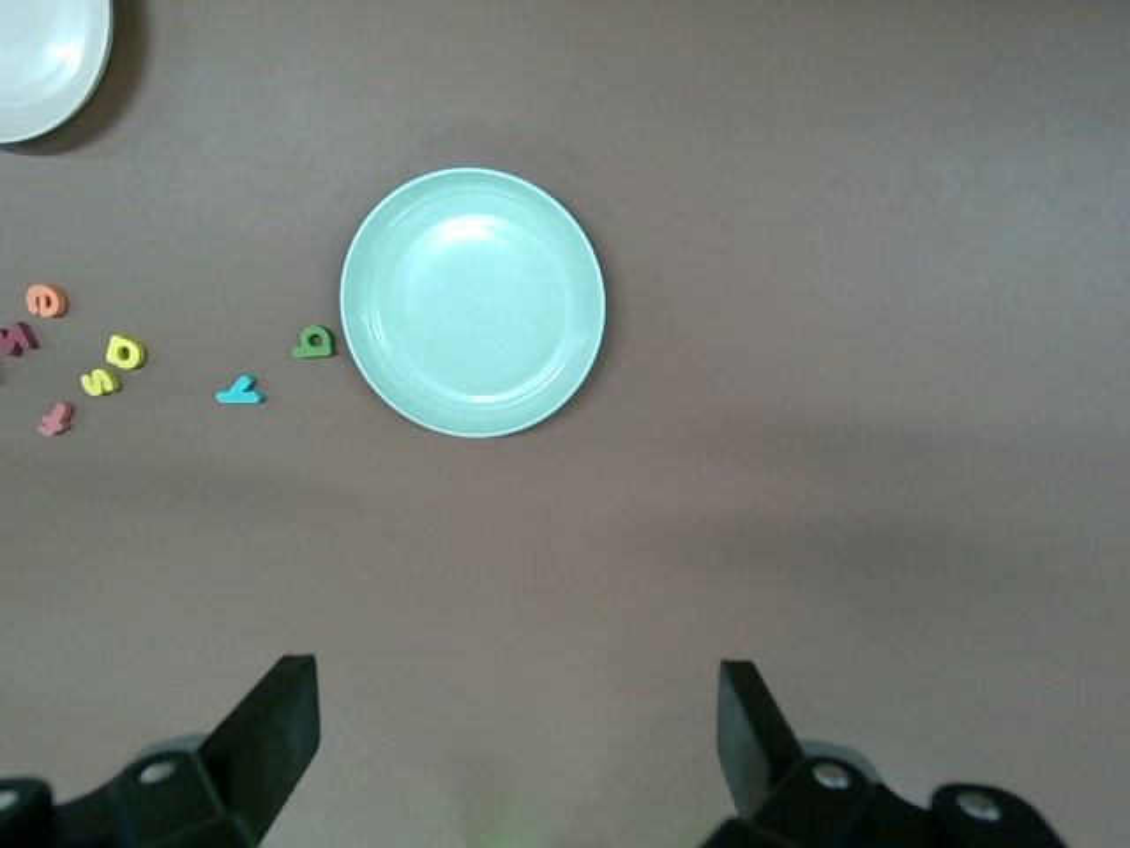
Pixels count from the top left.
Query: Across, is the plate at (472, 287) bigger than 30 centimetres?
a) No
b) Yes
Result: a
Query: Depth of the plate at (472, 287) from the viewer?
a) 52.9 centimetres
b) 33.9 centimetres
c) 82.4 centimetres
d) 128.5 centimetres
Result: a
